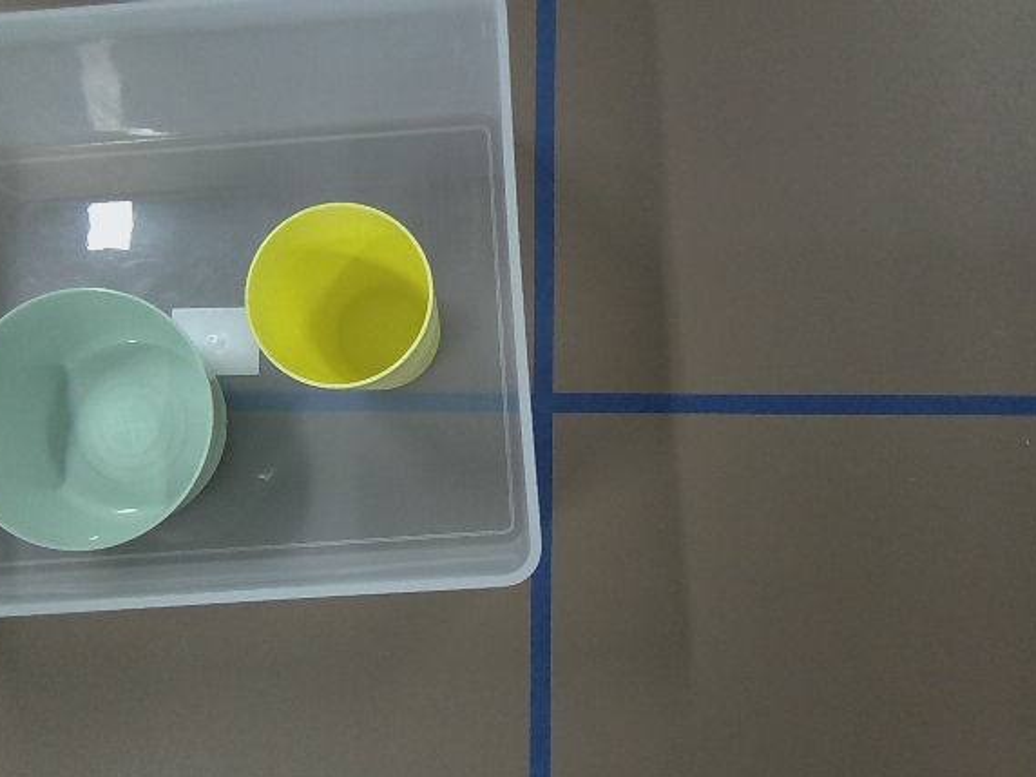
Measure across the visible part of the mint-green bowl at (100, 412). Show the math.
True size: about 12.0 cm
Edges: (99, 290), (99, 547)
Size in pixels = 547 - 290 = 257 px
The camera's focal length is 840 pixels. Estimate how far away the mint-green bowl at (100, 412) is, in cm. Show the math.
Depth = focal length * true size / size in pixels = 840 * 12.0 / 257 = 39.2 cm
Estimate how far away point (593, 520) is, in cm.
41.9
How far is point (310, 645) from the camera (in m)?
0.416
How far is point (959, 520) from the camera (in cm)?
41.6
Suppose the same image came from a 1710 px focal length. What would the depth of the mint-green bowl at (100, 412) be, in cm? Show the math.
Depth = focal length * true size / size in pixels = 1710 * 12.0 / 257 = 79.8 cm
